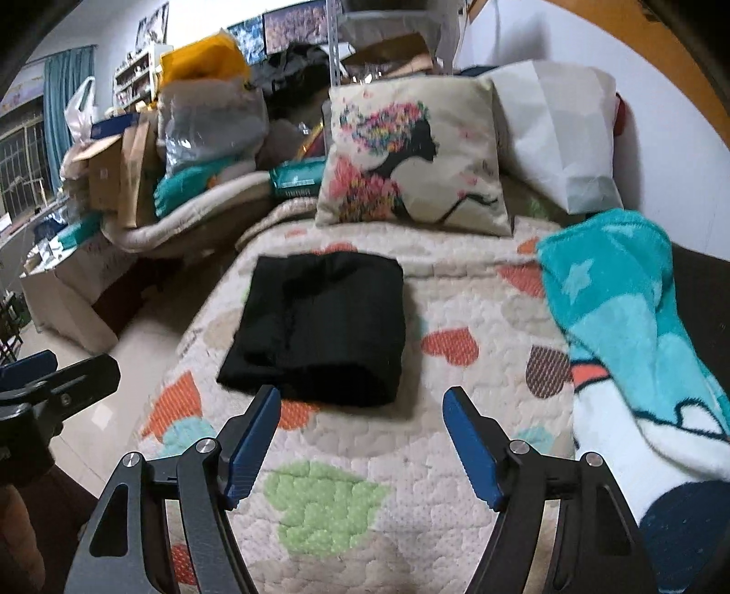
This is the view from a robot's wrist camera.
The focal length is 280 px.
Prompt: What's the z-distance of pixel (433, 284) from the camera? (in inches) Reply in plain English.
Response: In camera coordinates, pixel (433, 284) has a depth of 14.6 in.

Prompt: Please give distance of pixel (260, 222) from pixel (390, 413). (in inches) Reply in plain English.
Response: A string stretched from pixel (260, 222) to pixel (390, 413) would measure 20.8 in.

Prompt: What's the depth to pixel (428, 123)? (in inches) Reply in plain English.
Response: Seen from the camera, pixel (428, 123) lies at a depth of 16.4 in.

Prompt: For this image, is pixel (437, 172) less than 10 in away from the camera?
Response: No.

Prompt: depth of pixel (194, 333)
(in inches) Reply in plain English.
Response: Pixel (194, 333) lies at roughly 13.9 in from the camera.

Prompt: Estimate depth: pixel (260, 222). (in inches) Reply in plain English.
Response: The estimated depth of pixel (260, 222) from the camera is 23.3 in.

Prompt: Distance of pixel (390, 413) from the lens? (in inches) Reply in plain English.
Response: The distance between the lens and pixel (390, 413) is 9.4 in.

